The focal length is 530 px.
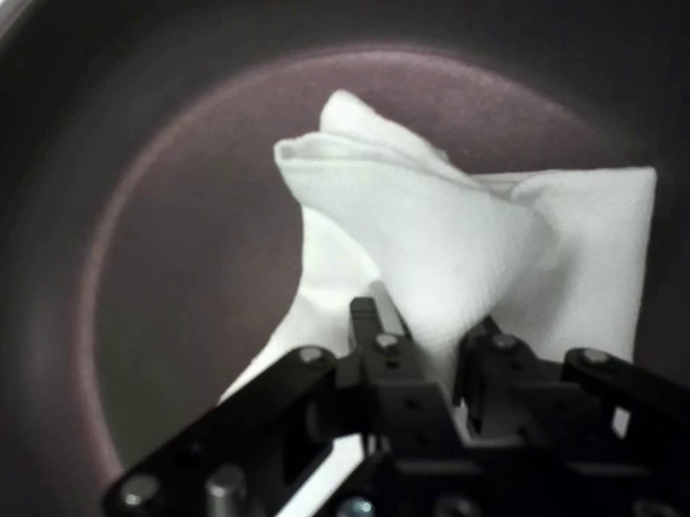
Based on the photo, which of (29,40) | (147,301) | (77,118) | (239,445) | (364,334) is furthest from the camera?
(147,301)

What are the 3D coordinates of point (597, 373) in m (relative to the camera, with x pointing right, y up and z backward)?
(0.056, -0.026, -0.120)

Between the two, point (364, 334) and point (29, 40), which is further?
point (29, 40)

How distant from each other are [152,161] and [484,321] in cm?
14.1

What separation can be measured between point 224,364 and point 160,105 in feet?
0.342

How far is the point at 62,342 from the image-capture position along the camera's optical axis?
0.695 ft

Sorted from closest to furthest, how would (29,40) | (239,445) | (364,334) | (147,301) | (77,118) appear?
1. (239,445)
2. (364,334)
3. (29,40)
4. (77,118)
5. (147,301)

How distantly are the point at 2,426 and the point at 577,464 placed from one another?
0.685ft

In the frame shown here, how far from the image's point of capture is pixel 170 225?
208 millimetres

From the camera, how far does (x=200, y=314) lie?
209 millimetres

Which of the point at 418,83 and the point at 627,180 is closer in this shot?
the point at 627,180

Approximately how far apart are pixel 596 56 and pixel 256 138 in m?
0.116

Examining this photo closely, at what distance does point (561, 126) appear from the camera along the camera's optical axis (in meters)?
0.183

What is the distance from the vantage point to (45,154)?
0.189 meters

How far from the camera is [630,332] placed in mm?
165

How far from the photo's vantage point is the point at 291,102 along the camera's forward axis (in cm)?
19.3

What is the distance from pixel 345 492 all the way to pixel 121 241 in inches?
6.33

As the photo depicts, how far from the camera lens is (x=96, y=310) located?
214 millimetres

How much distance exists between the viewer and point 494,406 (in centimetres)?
11.9

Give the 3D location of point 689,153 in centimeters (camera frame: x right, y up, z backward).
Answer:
(10.5, 3.2, -16.9)

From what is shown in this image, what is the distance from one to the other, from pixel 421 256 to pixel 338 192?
0.033m

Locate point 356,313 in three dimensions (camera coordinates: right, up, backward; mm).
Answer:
(3, -16, -150)

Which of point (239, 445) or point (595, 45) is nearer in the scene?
point (239, 445)
